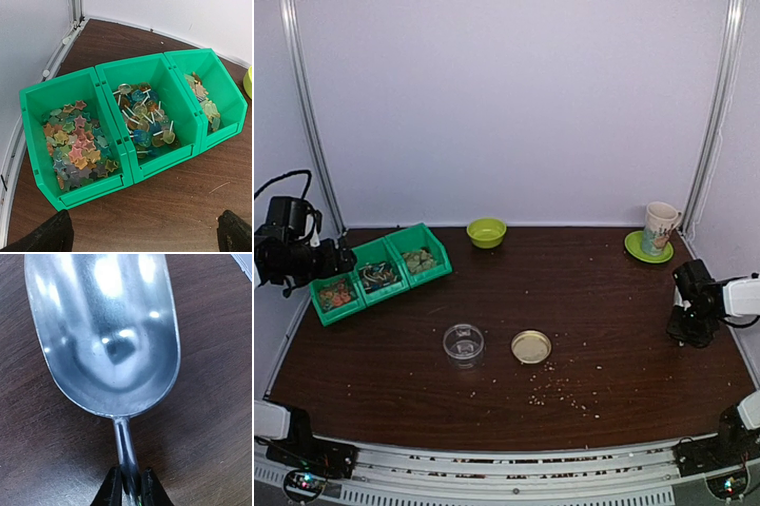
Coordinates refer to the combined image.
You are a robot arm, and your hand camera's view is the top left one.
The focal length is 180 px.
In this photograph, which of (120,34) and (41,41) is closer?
(41,41)

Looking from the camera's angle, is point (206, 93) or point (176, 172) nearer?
point (176, 172)

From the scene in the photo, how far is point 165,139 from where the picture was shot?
11.63 inches

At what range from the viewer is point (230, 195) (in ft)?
0.95

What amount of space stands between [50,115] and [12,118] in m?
0.10

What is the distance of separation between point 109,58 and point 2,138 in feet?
0.91

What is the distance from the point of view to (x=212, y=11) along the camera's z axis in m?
0.33

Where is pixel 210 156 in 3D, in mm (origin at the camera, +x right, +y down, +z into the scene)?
(163, 58, 313)

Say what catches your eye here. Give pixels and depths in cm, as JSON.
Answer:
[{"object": "green three-part bin", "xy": [109, 104], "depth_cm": 23.9}, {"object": "candies", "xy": [75, 141], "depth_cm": 27.7}]

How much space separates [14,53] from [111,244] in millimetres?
367

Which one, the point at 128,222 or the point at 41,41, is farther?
the point at 41,41

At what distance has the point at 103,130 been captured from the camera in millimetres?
274

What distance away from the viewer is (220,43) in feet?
1.35

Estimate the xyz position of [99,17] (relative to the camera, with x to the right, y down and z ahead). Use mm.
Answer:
(-79, -303, 432)

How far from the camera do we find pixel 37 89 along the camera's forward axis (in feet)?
0.78

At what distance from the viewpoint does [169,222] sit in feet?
0.86

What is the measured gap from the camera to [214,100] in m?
0.34

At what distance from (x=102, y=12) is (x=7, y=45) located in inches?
11.42
